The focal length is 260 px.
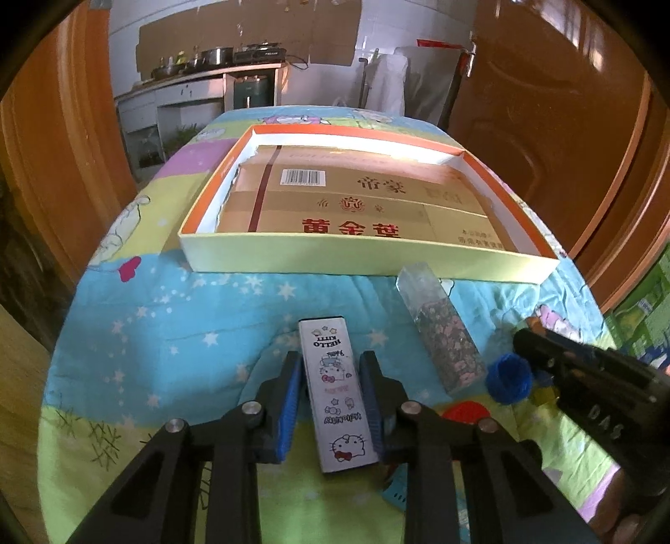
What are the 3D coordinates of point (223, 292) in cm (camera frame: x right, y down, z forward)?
(-6.6, 0.0, 14.8)

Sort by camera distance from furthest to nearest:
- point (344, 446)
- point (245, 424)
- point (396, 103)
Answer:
point (396, 103) → point (344, 446) → point (245, 424)

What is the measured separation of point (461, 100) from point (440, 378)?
119.1 centimetres

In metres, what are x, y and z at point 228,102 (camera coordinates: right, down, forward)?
(-0.666, -1.212, 1.210)

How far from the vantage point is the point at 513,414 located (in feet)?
0.373

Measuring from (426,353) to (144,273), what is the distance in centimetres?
19.6

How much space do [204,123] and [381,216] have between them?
1926 millimetres

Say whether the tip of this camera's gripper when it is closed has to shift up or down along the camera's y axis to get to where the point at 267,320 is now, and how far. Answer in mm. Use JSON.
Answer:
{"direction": "up", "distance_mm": 19}

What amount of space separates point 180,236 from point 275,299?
70mm

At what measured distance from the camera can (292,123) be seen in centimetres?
38.5

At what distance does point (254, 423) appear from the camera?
0.227 feet

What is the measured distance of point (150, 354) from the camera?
115mm

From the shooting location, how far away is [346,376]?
0.112m

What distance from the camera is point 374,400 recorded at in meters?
0.084

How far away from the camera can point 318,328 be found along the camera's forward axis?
12.8 cm

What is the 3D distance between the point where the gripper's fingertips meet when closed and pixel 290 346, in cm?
2.3

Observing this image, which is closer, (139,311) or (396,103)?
(139,311)

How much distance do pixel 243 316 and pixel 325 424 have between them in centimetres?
7.6

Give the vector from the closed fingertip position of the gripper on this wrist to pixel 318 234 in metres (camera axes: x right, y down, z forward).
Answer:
(-0.008, -0.066, 0.008)

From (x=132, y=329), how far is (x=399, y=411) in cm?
15.2

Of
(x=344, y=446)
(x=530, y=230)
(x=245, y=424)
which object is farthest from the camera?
(x=530, y=230)

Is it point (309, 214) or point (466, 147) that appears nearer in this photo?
point (309, 214)

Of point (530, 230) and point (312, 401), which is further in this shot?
point (530, 230)

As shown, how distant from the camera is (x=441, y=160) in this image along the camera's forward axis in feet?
1.009

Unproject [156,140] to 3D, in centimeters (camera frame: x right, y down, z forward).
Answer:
(-127.1, -109.9, 129.2)

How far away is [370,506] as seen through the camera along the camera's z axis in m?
0.085

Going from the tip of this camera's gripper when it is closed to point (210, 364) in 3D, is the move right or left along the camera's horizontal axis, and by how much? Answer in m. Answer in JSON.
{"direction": "left", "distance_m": 0.063}
